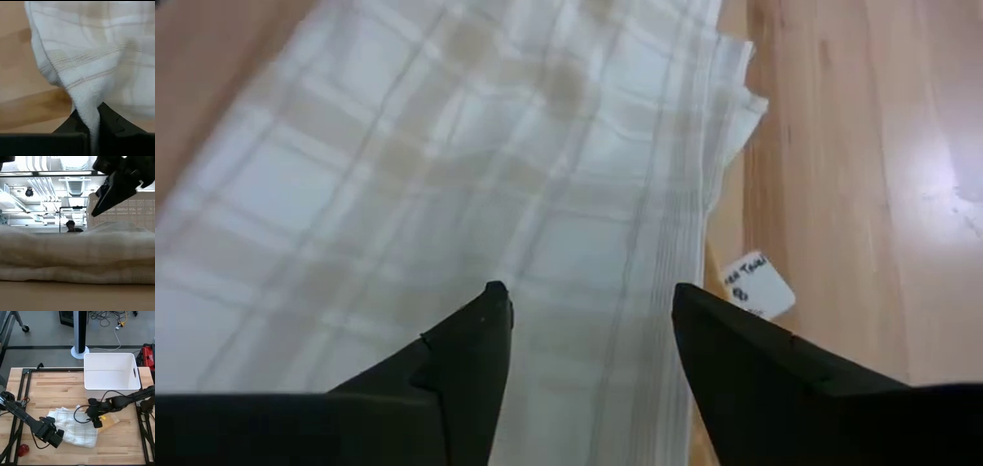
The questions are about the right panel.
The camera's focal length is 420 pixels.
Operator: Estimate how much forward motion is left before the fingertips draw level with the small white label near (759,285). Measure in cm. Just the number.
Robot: 11
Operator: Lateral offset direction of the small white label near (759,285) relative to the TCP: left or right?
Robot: right
